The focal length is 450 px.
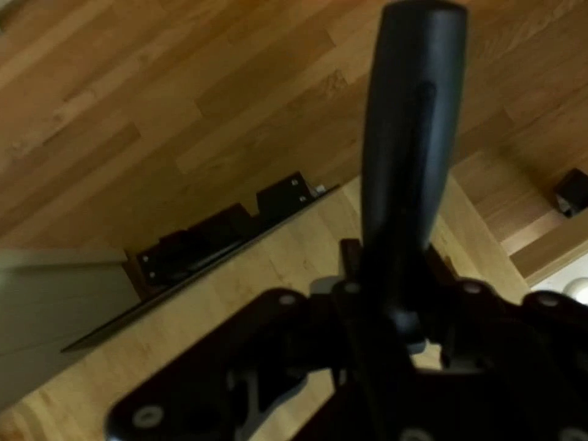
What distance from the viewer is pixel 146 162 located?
4.495 feet

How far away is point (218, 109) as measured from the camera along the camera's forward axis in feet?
4.385

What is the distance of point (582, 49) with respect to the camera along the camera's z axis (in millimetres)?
1139

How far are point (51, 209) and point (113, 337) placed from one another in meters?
1.251

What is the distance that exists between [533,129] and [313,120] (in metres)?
0.580

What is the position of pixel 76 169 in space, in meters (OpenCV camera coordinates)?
(-0.675, -0.159, 1.414)

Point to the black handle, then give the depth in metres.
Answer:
[412,122], 0.120 metres

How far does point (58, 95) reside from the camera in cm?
144.3

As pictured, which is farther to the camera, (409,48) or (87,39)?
(87,39)

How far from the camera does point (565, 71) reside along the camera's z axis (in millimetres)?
1144

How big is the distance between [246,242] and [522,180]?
0.727 m

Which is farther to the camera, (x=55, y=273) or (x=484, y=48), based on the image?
(x=484, y=48)

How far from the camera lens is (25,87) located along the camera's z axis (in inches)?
57.74

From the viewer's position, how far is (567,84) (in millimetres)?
1142

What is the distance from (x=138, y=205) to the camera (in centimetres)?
136.8

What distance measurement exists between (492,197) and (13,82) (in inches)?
59.41

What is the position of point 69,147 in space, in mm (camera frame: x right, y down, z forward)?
(-702, -229, 1423)

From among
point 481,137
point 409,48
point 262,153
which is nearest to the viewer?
point 409,48
